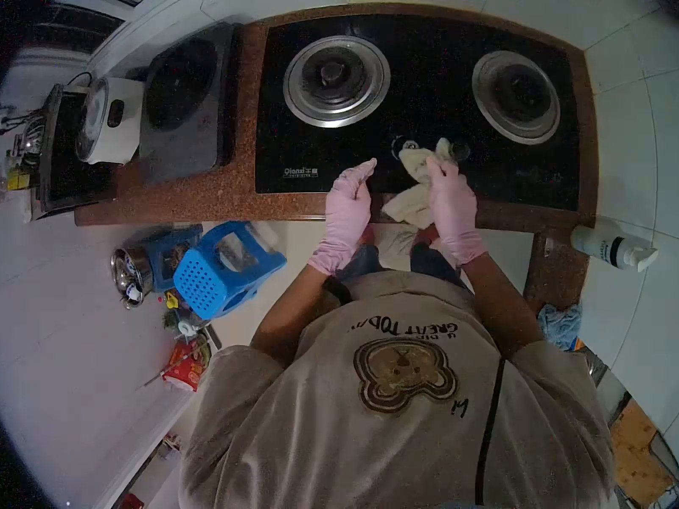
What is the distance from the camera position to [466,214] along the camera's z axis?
0.420 metres

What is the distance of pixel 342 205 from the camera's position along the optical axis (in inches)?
16.77

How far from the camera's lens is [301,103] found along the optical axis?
478mm

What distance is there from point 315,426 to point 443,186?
1.376 feet

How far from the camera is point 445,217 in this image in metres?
0.432

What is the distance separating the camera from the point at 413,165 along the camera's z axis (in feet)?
1.519

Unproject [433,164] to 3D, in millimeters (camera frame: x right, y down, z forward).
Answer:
(171, -169, 442)

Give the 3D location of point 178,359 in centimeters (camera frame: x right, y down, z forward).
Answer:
(-115.8, 73.3, 148.9)

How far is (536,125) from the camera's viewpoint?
37.8 cm

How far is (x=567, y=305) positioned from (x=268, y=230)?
1428 mm

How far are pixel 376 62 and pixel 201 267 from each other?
101.4 cm

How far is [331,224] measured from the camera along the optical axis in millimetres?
430

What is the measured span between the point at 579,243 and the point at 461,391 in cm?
58.4

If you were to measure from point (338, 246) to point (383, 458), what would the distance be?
0.321m

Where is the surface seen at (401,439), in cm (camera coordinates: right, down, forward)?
(4.3, 14.0, 15.6)

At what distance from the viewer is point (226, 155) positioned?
0.557 meters

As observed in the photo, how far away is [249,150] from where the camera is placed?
54.6 cm
